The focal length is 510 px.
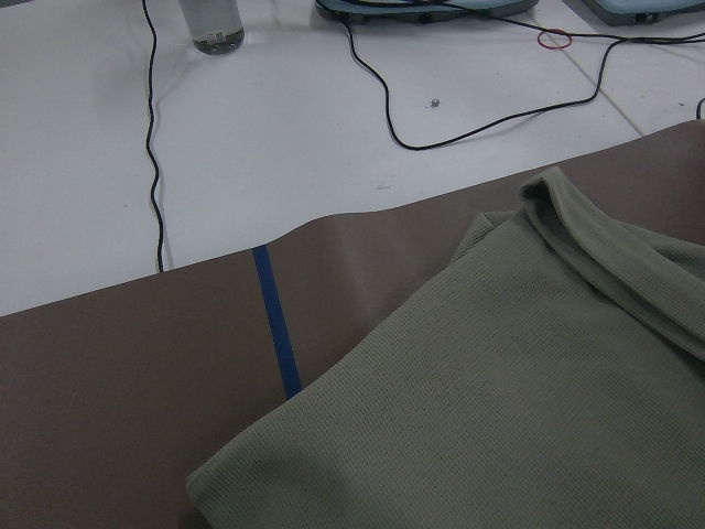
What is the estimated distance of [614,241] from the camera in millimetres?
335

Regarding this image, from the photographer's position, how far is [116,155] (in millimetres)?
584

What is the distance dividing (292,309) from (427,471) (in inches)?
5.02

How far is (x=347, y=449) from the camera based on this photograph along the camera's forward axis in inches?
10.93

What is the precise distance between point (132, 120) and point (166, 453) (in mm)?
465

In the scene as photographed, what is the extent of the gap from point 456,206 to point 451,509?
201mm

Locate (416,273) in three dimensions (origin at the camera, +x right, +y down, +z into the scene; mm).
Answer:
(42, 4, 338)

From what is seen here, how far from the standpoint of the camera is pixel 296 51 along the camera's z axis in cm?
67.7

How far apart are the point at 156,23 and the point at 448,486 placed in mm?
747

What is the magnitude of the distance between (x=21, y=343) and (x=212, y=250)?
0.193 metres

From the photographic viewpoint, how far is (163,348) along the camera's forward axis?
0.321 m

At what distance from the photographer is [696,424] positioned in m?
0.270

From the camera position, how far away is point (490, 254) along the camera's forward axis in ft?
1.104

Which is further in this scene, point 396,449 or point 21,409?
point 21,409

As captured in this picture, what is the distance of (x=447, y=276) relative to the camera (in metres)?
0.333

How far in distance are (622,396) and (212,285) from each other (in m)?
0.258

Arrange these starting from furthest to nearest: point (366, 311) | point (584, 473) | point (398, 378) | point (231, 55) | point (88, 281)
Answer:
point (231, 55) > point (88, 281) > point (366, 311) > point (398, 378) > point (584, 473)

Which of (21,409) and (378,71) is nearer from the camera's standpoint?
(21,409)

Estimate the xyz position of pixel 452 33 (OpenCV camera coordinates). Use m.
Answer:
(0.131, -0.308, 0.674)

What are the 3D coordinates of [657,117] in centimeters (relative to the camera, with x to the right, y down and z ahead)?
(33.1, -16.4, 55.7)

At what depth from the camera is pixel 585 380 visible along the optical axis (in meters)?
0.289

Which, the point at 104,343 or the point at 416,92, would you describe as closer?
the point at 104,343

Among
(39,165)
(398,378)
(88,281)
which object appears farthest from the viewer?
(39,165)
